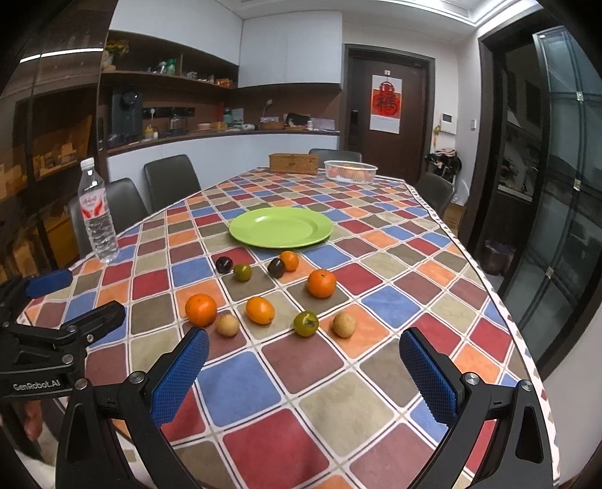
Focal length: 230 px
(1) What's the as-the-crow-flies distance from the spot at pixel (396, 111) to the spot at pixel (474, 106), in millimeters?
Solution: 903 millimeters
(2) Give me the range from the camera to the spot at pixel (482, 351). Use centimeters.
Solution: 21.8 centimeters
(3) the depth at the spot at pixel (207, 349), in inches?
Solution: 4.3 inches
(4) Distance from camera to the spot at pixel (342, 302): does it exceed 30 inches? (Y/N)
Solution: N
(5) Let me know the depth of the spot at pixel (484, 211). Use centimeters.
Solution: 155.1 centimeters
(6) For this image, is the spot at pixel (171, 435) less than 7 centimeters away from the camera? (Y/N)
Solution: N
